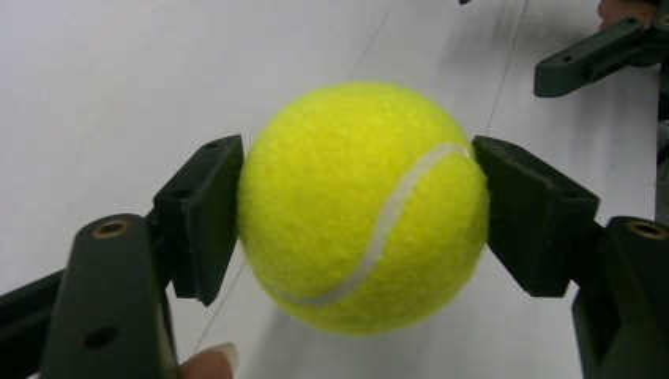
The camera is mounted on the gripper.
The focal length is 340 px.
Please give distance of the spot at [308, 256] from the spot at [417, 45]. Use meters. 0.214 meters.
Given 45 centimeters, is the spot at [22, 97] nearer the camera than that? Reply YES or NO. YES.
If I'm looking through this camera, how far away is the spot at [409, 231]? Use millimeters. 75 millimeters.
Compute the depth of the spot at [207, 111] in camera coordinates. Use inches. 7.8 inches.
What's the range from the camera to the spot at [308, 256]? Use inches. 3.1 inches.
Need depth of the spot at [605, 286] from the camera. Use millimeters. 67 millimeters.
